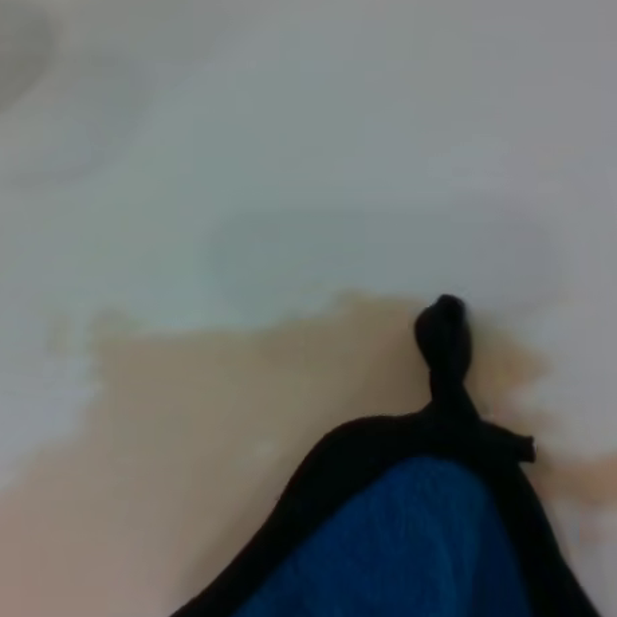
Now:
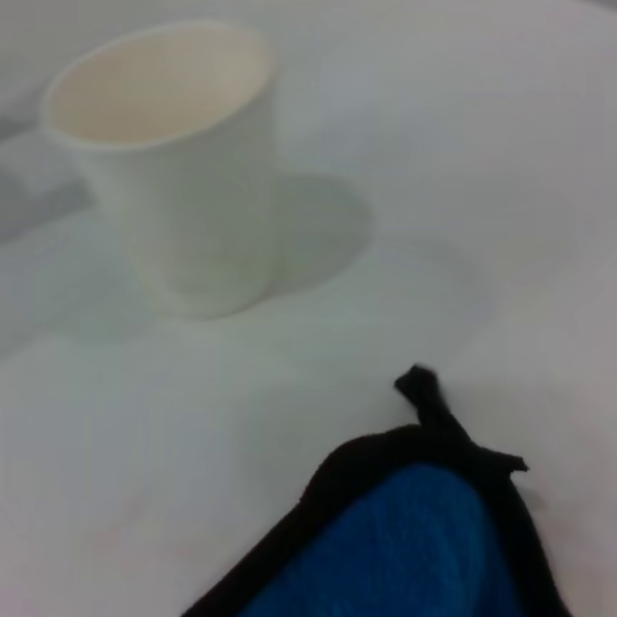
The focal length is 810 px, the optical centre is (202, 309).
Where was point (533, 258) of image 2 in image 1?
[163, 70]
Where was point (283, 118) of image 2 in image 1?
out of view
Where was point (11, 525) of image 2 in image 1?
out of view
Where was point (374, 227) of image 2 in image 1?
[39, 58]
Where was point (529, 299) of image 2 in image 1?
[154, 108]
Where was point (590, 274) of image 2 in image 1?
[205, 78]
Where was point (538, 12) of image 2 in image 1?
out of view
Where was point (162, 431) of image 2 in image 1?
out of view
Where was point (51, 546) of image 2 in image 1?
out of view
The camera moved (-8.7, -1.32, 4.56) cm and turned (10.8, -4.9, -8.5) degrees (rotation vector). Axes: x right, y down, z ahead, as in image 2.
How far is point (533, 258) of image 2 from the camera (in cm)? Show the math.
Same point in image 1: (163, 70)
Lens distortion: small
Corrected for the turn = (163, 70) rotated by (-10.8, 4.9, 8.5) degrees = (256, 230)
Shift in x = 256 - 533 = -277 px
Pixels from centre = 256 - 202 = 54 px
Depth = (focal length * move right - pixels from centre * move ahead) / shift = (810 * (-8.7) - 54 * 4.56) / (-277) = (-7047 - 246.24) / (-277) = -7293.24 / (-277) = 26.3 cm
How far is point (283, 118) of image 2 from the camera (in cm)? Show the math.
Same point in image 1: out of view, so can't triangulate
Depth ~ 35.1 cm
